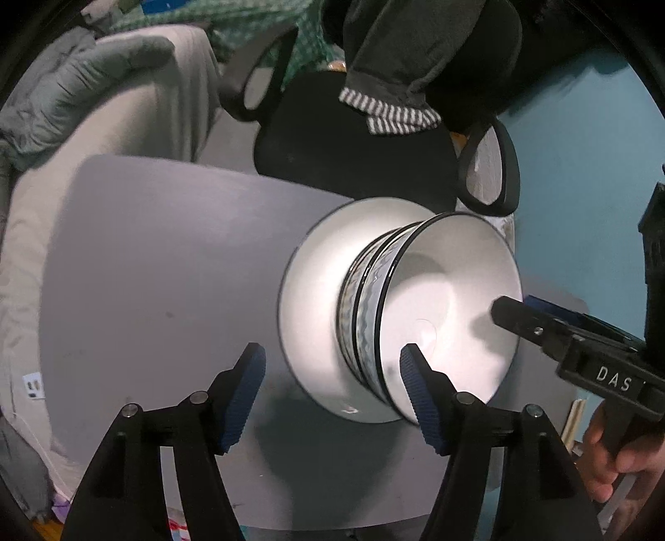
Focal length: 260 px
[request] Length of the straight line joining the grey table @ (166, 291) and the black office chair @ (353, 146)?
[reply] 44.3cm
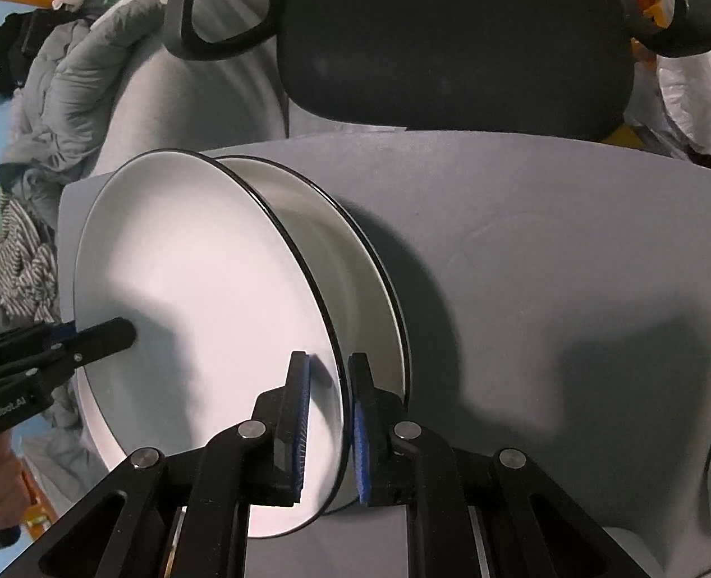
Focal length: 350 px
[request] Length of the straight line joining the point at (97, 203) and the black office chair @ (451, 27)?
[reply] 36.7cm
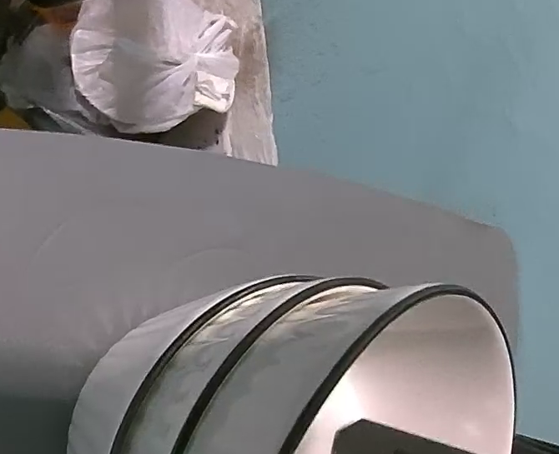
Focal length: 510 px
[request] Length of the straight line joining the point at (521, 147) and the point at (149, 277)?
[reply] 34.2cm
